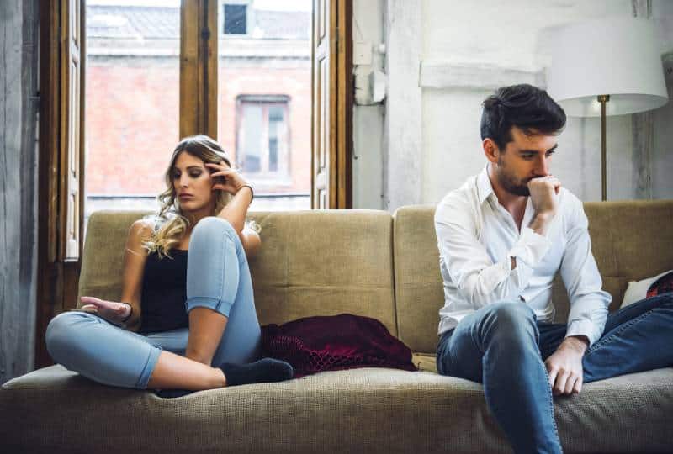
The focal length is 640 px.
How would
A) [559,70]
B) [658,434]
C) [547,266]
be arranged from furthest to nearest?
[559,70], [547,266], [658,434]

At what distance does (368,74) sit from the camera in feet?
9.71

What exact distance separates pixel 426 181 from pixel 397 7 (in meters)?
0.79

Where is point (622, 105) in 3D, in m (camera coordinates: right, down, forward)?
(1.26, -0.54, 2.84)

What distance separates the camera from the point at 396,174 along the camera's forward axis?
2900 millimetres

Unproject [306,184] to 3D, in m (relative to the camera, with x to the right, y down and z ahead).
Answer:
(-0.50, -0.72, 10.84)

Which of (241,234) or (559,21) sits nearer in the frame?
(241,234)

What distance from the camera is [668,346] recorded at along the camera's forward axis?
5.22ft

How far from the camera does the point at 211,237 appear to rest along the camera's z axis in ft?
5.29

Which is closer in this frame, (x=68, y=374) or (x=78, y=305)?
(x=68, y=374)

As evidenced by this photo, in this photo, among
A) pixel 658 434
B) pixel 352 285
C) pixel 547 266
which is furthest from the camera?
pixel 352 285

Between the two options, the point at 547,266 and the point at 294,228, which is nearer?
the point at 547,266

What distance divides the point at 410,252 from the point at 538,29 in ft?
4.88

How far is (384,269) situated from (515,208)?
20.5 inches

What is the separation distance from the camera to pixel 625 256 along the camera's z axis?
84.7 inches

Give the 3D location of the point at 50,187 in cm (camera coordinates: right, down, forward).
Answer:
(-122, -17, 274)

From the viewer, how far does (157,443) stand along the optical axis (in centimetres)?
144

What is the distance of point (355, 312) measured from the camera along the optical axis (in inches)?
82.7

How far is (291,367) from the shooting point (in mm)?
1585

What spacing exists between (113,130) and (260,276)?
32.0ft

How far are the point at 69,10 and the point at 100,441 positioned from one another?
82.2 inches

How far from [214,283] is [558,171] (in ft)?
6.60

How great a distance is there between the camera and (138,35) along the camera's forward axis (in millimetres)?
10508
